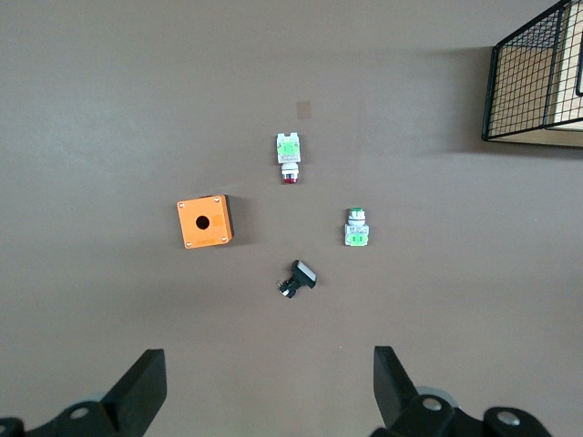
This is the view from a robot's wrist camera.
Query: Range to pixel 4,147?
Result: 0.603 meters
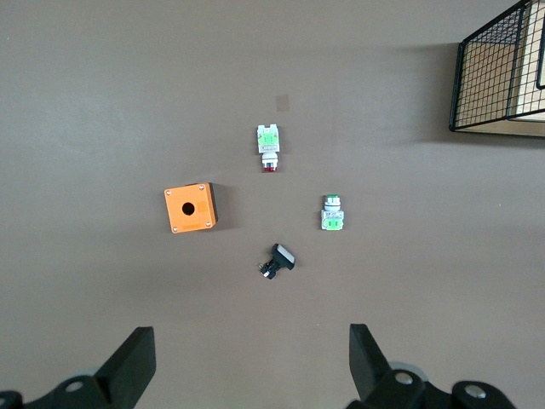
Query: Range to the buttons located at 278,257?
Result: 0.602 meters
